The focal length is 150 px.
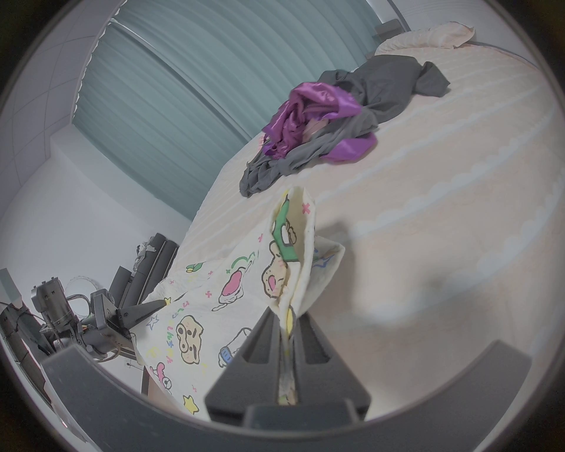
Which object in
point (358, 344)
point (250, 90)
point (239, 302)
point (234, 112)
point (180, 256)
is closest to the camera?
point (358, 344)

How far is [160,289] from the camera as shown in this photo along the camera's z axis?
0.187 meters

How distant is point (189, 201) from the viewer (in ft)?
6.496

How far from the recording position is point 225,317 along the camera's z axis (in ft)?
0.391

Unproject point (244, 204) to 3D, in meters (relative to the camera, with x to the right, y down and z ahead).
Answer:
(-0.092, -0.055, 0.369)

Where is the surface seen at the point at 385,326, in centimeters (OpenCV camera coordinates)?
(7.2, 6.9, 8.2)

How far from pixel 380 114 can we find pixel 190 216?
255.7 cm

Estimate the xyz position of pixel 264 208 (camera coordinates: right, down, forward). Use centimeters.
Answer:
(-3.4, -3.4, 29.0)

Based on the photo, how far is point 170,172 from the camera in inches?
63.44

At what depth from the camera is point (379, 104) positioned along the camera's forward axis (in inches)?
7.42

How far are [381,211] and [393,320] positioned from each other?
0.321ft

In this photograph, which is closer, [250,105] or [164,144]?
[250,105]

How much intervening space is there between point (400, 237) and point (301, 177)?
19.6 centimetres

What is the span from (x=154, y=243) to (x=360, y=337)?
2312mm

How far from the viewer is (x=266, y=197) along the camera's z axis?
31.0 cm

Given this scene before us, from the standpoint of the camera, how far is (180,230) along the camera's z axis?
6.677 ft

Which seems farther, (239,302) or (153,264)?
(153,264)

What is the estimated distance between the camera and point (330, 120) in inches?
8.41

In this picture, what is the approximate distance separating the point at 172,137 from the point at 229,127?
2.212 feet

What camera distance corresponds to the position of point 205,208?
0.720 metres

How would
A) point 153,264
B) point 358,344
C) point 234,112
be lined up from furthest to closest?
point 153,264 → point 234,112 → point 358,344

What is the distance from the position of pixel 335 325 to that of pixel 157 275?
7.088ft

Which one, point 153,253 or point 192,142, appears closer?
point 192,142
